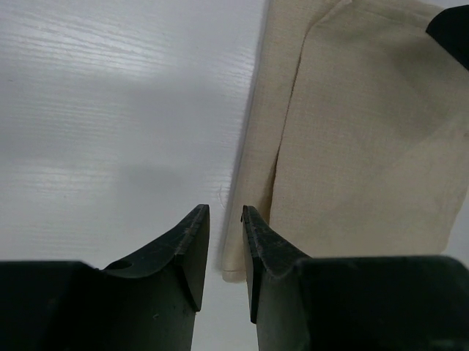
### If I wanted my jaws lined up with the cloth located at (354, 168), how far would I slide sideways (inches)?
4.4 inches to the right.

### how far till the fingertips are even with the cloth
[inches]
Roughly 3.4 inches.

